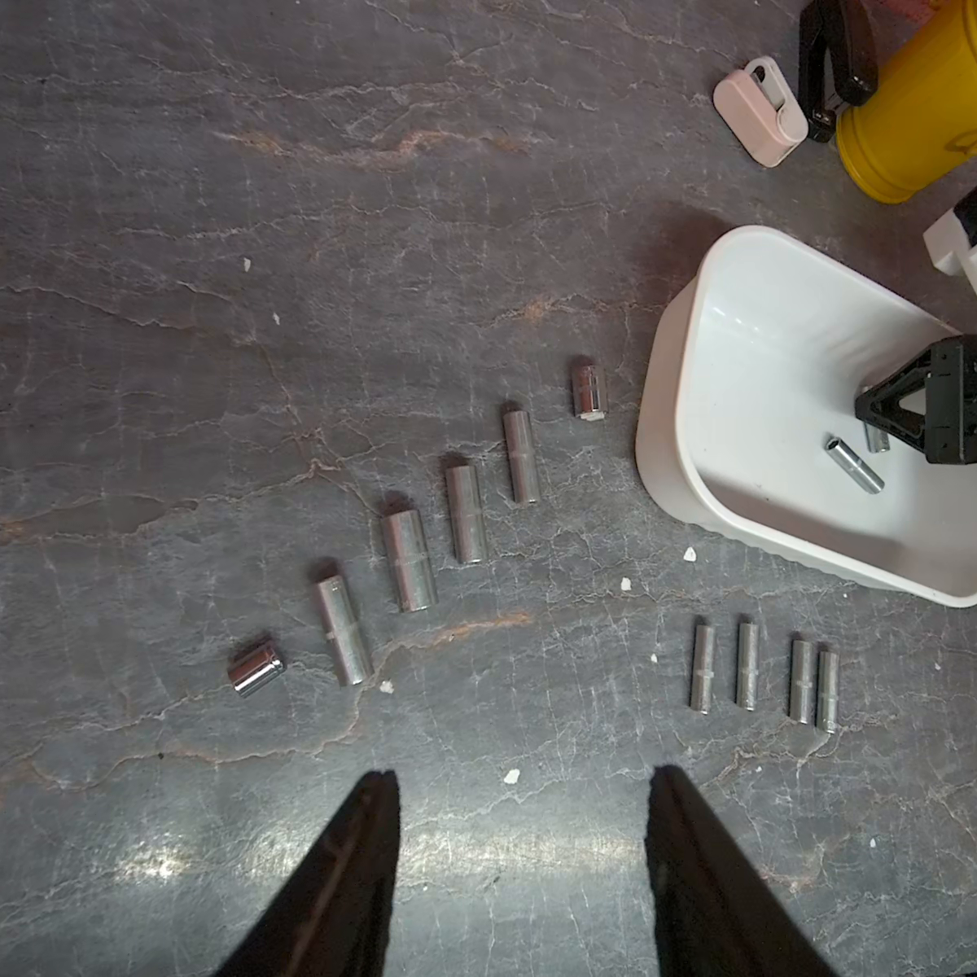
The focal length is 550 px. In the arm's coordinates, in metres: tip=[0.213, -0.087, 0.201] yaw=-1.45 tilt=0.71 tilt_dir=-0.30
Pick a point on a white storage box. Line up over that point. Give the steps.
White storage box: at (744, 356)
Where the gripper would land: (394, 657)
Error right in the picture ≈ 0.225 m
Error up in the picture ≈ 0.176 m
Picture right, in the arm's axes = (cos(yaw), sin(yaw)) = (cos(-1.45), sin(-1.45)) = (0.121, -0.993)
Picture up, in the arm's axes = (-sin(yaw), cos(yaw)) = (0.993, 0.121)
Move = error right * picture right + error up * picture up = 0.225 * (0.121, -0.993) + 0.176 * (0.993, 0.121) = (0.202, -0.202) m
Goal = tip + move = (0.213, -0.087) + (0.202, -0.202) = (0.415, -0.289) m
Length of the move = sqrt(0.202^2 + (-0.202)^2) = 0.286 m
Lined up before the move (within 0.02 m)? 0.286 >= 0.02, so no
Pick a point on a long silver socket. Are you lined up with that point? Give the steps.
Long silver socket: at (854, 462)
Where the gripper would land: (394, 657)
Error right in the picture ≈ 0.309 m
Error up in the picture ≈ 0.113 m
Picture right, in the arm's axes = (cos(yaw), sin(yaw)) = (cos(-1.45), sin(-1.45)) = (0.121, -0.993)
Picture up, in the arm's axes = (-sin(yaw), cos(yaw)) = (0.993, 0.121)
Move = error right * picture right + error up * picture up = 0.309 * (0.121, -0.993) + 0.113 * (0.993, 0.121) = (0.150, -0.293) m
Goal = tip + move = (0.213, -0.087) + (0.150, -0.293) = (0.363, -0.380) m
Length of the move = sqrt(0.150^2 + (-0.293)^2) = 0.329 m
Lined up (within 0.02 m)? 0.329 >= 0.02, so no
